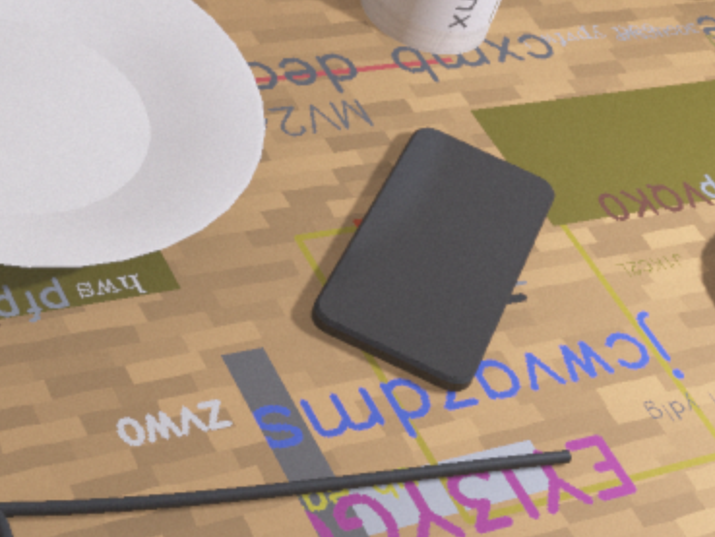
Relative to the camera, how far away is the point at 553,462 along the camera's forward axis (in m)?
0.736

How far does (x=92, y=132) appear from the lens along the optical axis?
798mm

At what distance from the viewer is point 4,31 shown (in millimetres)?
830

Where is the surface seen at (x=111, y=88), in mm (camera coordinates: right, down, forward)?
(-113, -83, 823)

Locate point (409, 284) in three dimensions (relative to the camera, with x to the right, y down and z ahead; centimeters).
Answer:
(2.3, 0.7, 78.0)

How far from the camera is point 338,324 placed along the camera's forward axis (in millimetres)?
751

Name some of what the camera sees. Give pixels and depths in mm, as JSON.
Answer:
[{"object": "phone", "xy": [435, 258], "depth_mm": 796}, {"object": "plate", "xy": [0, 94], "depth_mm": 799}]

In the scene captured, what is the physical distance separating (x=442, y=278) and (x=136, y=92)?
0.552ft

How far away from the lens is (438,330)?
2.509 ft

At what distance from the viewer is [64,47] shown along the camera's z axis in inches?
32.84

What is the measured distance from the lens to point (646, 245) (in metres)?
0.858

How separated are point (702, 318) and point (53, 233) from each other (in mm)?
303

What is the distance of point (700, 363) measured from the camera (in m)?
0.810
